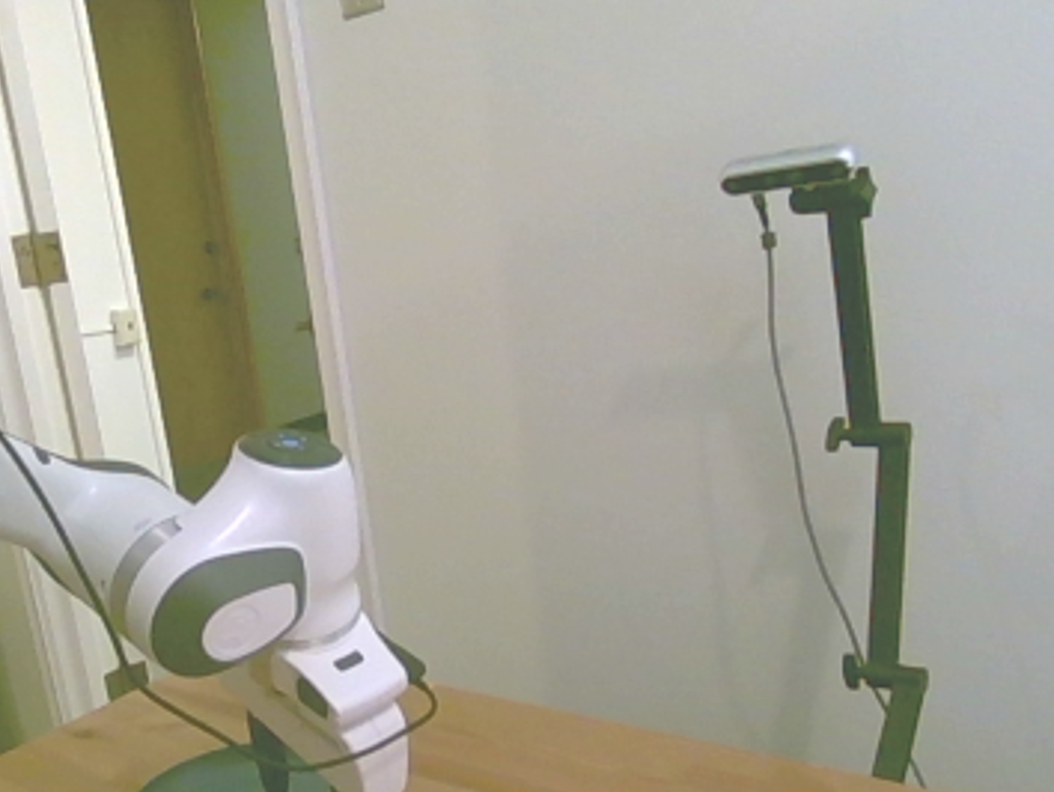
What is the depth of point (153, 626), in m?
0.698
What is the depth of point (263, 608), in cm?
72.2
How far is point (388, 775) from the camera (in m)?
0.809
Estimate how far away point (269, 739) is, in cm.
92.5
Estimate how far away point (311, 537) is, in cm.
75.0
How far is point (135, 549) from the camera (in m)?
0.721
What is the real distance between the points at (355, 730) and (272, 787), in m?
0.194
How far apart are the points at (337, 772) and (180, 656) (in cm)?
18.1
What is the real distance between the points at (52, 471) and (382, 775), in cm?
30.0
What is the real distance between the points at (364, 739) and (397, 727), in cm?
2.7
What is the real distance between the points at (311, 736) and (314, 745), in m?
0.007
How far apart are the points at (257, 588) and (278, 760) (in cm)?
28.0
